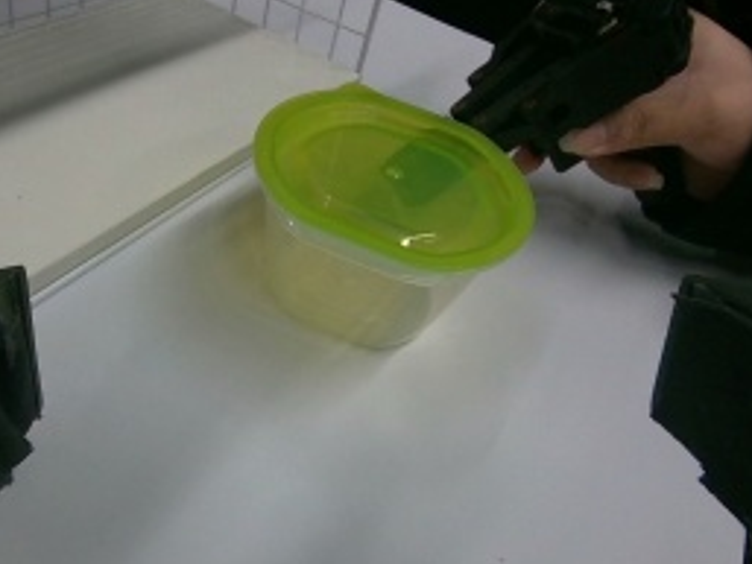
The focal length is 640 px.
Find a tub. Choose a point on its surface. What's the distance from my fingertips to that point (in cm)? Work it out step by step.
Where the fingertips would meet: pixel (340, 314), depth ≈ 11.4 cm
Tub: pixel (390, 214), depth ≈ 24.9 cm
Ahead = object depth - fingertip depth = 24.9 - 11.4 = 13.5 cm
Right of the fingertips ≈ 3.1 cm
Down from the fingertips ≈ -3.0 cm
Total distance = √(ahead² + right² + down²) = √(13.5² + 3.1² + (-3.0)²) = 14.2 cm
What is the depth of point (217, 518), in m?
0.19
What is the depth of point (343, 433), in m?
0.22
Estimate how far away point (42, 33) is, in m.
0.35
